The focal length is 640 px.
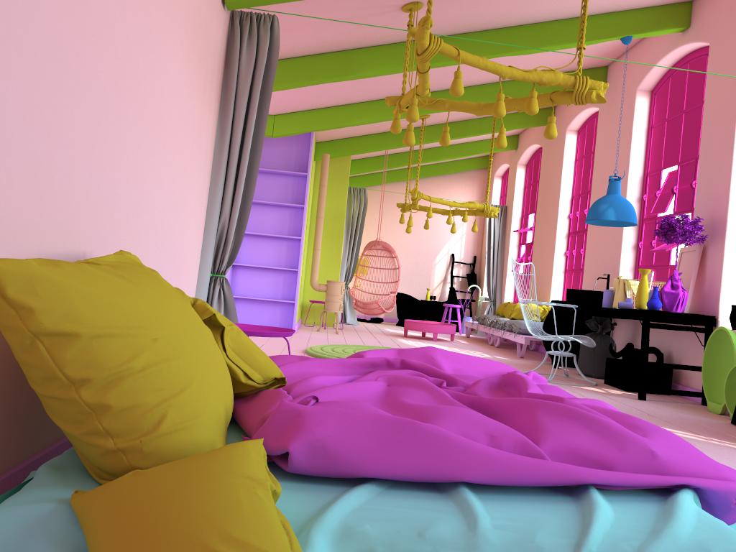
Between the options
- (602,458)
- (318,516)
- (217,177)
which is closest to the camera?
(318,516)

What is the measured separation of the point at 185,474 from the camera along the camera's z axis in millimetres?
1373

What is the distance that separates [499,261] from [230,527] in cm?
1221

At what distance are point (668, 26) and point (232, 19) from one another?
4665mm

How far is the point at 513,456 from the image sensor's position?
1.81 m

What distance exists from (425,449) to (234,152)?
3451 millimetres

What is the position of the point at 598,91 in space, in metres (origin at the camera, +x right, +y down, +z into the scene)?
(1.68, -1.40, 4.65)

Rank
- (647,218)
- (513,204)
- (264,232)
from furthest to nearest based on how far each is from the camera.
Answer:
(513,204) → (264,232) → (647,218)

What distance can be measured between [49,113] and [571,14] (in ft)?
19.6

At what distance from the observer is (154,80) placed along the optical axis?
307cm

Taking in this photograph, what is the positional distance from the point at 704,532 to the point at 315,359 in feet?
5.91

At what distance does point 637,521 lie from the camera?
1.70m

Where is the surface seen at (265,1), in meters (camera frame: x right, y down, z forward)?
(-0.73, -2.00, 4.53)

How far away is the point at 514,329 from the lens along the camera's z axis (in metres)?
9.37

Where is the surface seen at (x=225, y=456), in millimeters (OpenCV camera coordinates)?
(-326, 395, 1458)

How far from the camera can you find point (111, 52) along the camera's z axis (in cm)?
247

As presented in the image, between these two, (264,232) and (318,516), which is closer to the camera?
(318,516)

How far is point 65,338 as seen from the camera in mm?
1507

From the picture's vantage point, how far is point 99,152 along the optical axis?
2.45m

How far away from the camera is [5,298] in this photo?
4.79 ft

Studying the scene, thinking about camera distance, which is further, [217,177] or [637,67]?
[637,67]

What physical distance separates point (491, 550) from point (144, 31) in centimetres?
255

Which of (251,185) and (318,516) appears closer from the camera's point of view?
(318,516)
